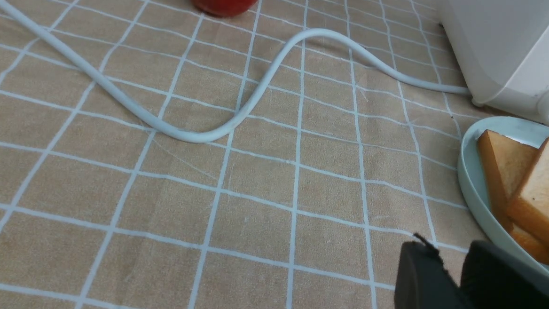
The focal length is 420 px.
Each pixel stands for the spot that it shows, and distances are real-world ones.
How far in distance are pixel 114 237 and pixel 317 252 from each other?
11.0cm

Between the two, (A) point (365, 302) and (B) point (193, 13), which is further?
(B) point (193, 13)

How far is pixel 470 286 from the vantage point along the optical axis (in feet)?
0.344

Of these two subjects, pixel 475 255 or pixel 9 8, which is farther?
pixel 9 8

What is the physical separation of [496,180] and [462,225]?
50 millimetres

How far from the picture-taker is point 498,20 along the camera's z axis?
386mm

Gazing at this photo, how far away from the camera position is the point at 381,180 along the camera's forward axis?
0.990 ft

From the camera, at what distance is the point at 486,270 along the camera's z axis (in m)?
0.099

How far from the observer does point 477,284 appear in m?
0.102

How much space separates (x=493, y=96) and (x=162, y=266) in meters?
0.322

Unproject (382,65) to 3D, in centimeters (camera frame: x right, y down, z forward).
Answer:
(10.5, -8.7, 41.3)

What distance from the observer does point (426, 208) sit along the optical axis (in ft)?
0.964

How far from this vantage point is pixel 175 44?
1.148 feet

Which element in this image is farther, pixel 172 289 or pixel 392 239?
pixel 392 239

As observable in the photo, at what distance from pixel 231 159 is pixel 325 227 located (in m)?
0.075

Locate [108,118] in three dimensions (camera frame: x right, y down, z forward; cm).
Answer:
(-10.5, -2.3, 27.2)

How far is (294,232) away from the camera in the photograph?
24.8 cm

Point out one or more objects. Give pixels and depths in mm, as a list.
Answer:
- plate (469,178): 308 mm
